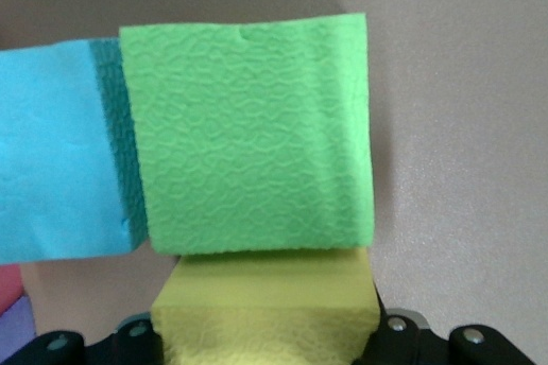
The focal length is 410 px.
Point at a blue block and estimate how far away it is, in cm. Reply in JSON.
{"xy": [39, 155], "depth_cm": 10.6}
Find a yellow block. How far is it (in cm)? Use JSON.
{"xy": [268, 318], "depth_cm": 10.5}
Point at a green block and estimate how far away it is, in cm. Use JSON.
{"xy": [253, 139], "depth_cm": 10.2}
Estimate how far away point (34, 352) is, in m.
0.101
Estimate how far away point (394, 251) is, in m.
0.171
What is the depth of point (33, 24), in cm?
15.6
